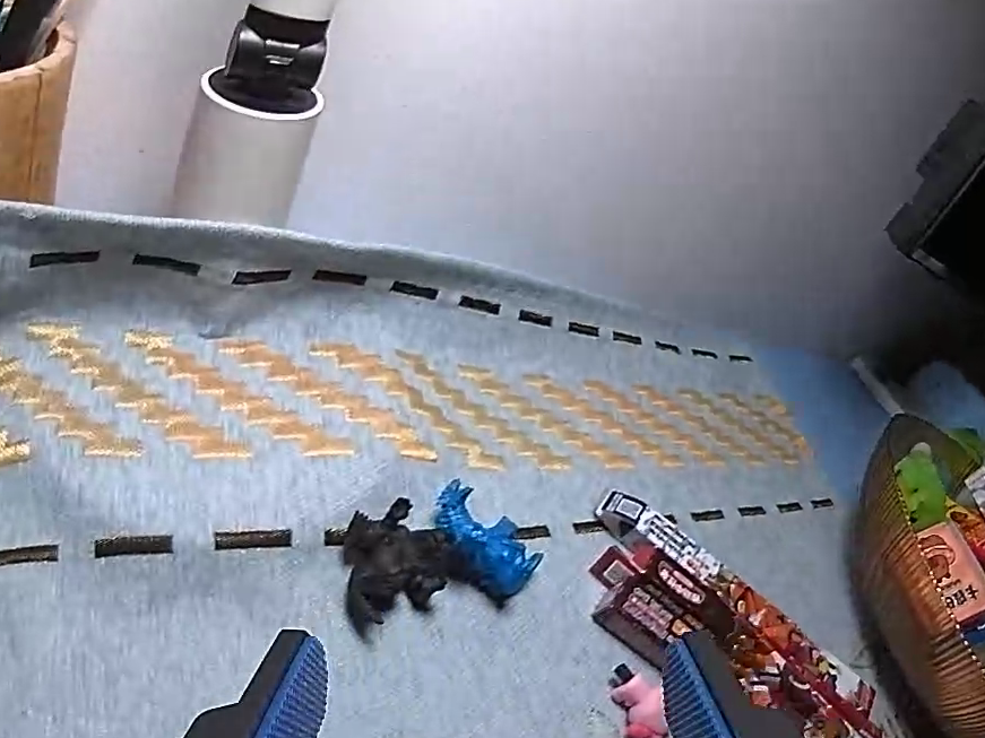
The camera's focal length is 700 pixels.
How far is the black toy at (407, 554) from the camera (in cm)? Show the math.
Real size ≈ 3.8 cm
Edges: (348, 578), (447, 538)
Size in the image = √((447 - 348)² + (578 - 538)²) = 107 px
Distance from the camera = focal length · real size / size in the image = 700 · 3.8 / 107 = 24.9 cm
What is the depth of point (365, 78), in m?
0.273
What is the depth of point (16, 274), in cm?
19.4
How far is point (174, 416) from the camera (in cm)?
23.0
